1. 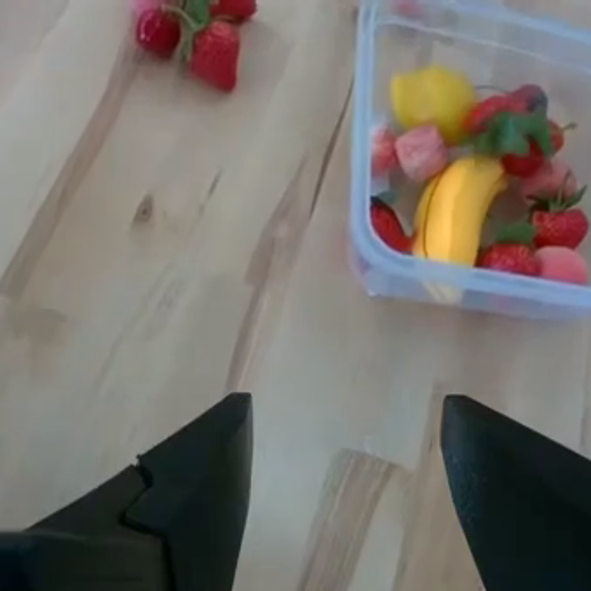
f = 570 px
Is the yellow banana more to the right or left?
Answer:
right
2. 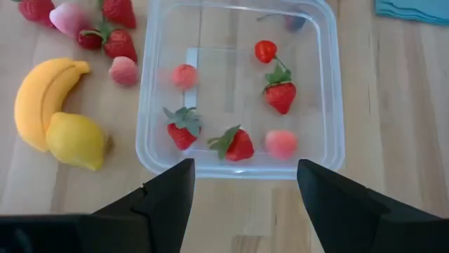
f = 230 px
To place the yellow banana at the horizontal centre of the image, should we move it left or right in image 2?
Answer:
right
